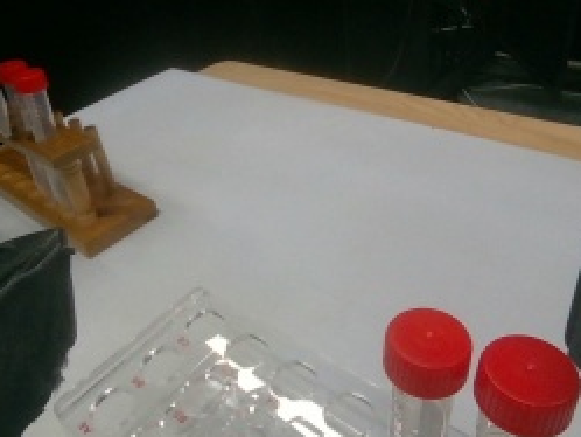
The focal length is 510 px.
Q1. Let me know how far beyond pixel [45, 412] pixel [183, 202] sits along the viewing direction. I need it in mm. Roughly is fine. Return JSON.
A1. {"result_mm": 157}

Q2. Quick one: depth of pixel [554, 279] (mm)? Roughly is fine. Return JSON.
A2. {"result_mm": 308}

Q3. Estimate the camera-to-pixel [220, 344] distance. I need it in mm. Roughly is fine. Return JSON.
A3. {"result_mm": 203}

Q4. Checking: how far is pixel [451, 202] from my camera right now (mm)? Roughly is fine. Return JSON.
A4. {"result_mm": 382}

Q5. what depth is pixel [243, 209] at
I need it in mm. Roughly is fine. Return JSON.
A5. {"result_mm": 405}

